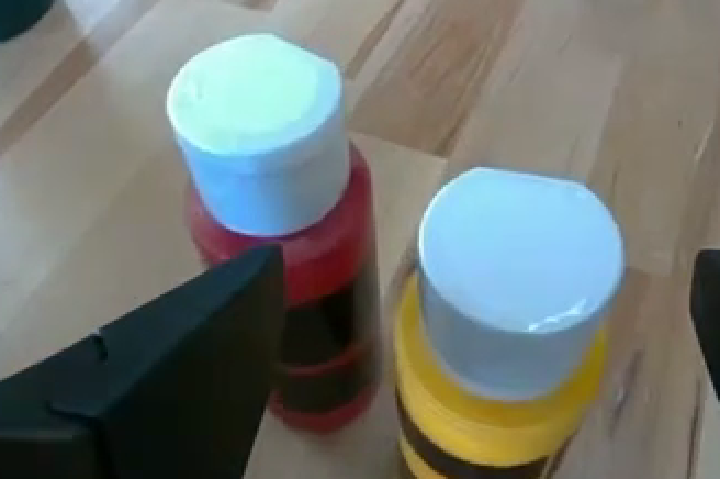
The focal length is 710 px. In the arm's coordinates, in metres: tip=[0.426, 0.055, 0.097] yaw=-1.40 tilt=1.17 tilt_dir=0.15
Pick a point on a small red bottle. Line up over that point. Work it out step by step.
Small red bottle: pixel (255, 104)
Going straight down, the gripper lands at: (494, 292)
Gap right in the picture ≈ -0.037 m
Gap up in the picture ≈ 0.017 m
Picture right, in the arm's axes = (cos(yaw), sin(yaw)) = (cos(-1.40), sin(-1.40)) = (0.170, -0.985)
Picture up, in the arm's axes = (-sin(yaw), cos(yaw)) = (0.985, 0.170)
Move = gap right × picture right + gap up × picture up = -0.037 × (0.170, -0.985) + 0.017 × (0.985, 0.170) = (0.010, 0.039) m
Goal = tip + move = (0.426, 0.055) + (0.010, 0.039) = (0.436, 0.094) m
Distance to move = √(0.010² + 0.039²) = 0.040 m
Lined up to begin with (within 0.02 m)? 0.040 ≥ 0.02, so no
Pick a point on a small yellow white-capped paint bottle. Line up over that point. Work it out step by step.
Small yellow white-capped paint bottle: pixel (508, 293)
Going straight down, the gripper lands at: (494, 292)
Gap right in the picture ≈ 0.000 m
Gap up in the picture ≈ -0.014 m
Picture right, in the arm's axes = (cos(yaw), sin(yaw)) = (cos(-1.40), sin(-1.40)) = (0.170, -0.985)
Picture up, in the arm's axes = (-sin(yaw), cos(yaw)) = (0.985, 0.170)
Move = gap right × picture right + gap up × picture up = 0.000 × (0.170, -0.985) + (-0.014) × (0.985, 0.170) = (-0.014, -0.002) m
Goal = tip + move = (0.426, 0.055) + (-0.014, -0.002) = (0.412, 0.053) m
Distance to move = √((-0.014)² + (-0.002)²) = 0.014 m
Lined up to begin with (within 0.02 m)? 0.014 < 0.02, so yes
